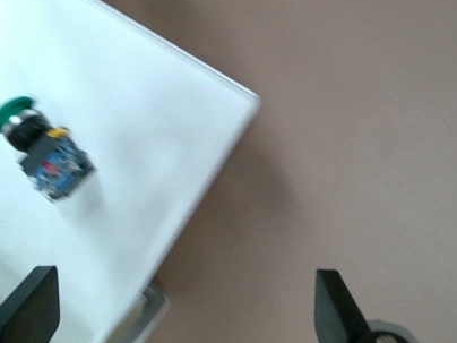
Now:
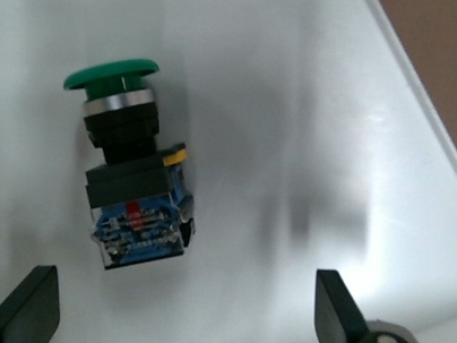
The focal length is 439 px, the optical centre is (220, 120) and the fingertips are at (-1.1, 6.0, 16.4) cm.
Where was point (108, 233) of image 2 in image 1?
[42, 184]
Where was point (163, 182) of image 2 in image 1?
[54, 145]
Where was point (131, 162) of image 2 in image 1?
[35, 144]
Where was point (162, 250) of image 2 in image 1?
[71, 178]
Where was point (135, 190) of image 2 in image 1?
[43, 156]
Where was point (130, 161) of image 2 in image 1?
[34, 144]
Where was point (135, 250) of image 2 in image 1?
[59, 185]
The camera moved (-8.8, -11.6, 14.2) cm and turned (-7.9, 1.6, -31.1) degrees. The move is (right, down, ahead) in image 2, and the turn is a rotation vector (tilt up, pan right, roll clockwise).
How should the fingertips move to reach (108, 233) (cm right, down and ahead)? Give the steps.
Match in image 1: (42, 184)
Lens distortion: small
With the camera's turn undone = (42, 184) rotated by (7.9, -1.6, 31.1) degrees = (36, 21)
Parallax in y = 21 - 233 = -212 px
Pixels from centre = 21 - 120 = -99 px
Depth = (focal length * move down - pixels from centre * move ahead) / parallax = (439 * (-11.6) - (-99) * 14.2) / (-212) = (-5092.4 - (-1405.8)) / (-212) = -3686.6 / (-212) = 17.4 cm
Right of the camera = (x - centre x) * depth / focal length = (108 - 220) * 17.4 / 439 = -4.4 cm
Down from the camera = (y - centre y) * depth / focal length = (233 - 120) * 17.4 / 439 = 4.5 cm
From the fingertips = (right, down, depth) - fingertips = (-4.4, 4.5, 17.4) - (-1.1, 6.0, 16.4) = (-3.3, -1.5, 1.0) cm
Would the fingertips close on that exact spot? maybe
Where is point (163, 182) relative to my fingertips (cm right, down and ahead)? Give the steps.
Match in image 1: (54, 145)
Lens distortion: small
With the camera's turn undone = (54, 145) rotated by (7.9, -1.6, 31.1) degrees = (65, -8)
Parallax in y = -8 - 182 = -190 px
Pixels from centre = -8 - 120 = -128 px
Depth = (focal length * move down - pixels from centre * move ahead) / parallax = (439 * (-11.6) - (-128) * 14.2) / (-190) = (-5092.4 - (-1817.6)) / (-190) = -3274.8 / (-190) = 17.2 cm
Right of the camera = (x - centre x) * depth / focal length = (163 - 220) * 17.2 / 439 = -2.2 cm
Down from the camera = (y - centre y) * depth / focal length = (182 - 120) * 17.2 / 439 = 2.4 cm
From the fingertips = (right, down, depth) - fingertips = (-2.2, 2.4, 17.2) - (-1.1, 6.0, 16.4) = (-1.1, -3.6, 0.8) cm
Would the fingertips close on that exact spot? no
